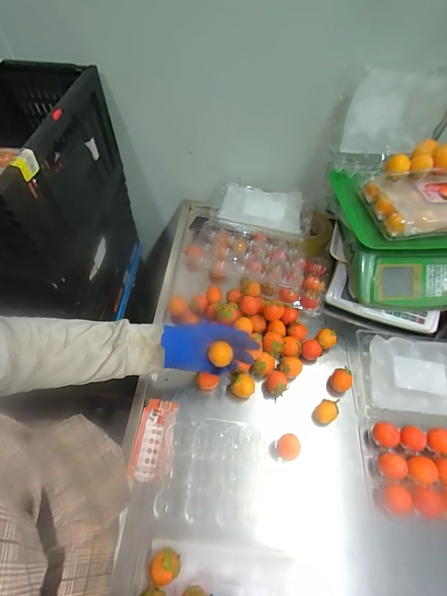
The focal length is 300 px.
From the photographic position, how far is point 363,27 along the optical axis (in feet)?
1.418

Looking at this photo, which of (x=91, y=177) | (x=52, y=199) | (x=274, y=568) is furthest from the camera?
(x=91, y=177)

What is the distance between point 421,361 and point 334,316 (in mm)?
184

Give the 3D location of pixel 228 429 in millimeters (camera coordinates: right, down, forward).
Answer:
(8, 216, 498)

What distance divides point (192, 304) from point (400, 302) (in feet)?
1.310

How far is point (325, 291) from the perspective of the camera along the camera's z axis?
0.683 m

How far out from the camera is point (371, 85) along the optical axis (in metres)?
0.580

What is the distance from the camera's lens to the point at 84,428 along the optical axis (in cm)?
43.3

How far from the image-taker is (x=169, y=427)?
482 mm

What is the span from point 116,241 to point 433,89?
2.456 ft

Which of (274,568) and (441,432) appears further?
(441,432)

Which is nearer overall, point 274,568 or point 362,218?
point 274,568

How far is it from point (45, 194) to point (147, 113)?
13.10 inches

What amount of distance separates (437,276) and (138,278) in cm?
91.8

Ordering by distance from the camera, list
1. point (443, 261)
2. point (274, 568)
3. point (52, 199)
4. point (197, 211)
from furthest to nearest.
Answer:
point (197, 211)
point (443, 261)
point (52, 199)
point (274, 568)

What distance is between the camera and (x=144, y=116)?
2.238 ft

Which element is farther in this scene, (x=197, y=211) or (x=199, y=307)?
(x=197, y=211)

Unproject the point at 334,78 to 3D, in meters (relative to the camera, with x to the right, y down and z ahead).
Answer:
(0.209, -0.413, 0.571)

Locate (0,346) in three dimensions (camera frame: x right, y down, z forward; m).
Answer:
(-0.261, 0.057, 0.356)

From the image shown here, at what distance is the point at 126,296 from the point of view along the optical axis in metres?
0.892

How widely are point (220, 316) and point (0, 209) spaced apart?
37.5cm

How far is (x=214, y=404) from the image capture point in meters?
0.556

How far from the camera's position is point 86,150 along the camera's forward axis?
0.600 m
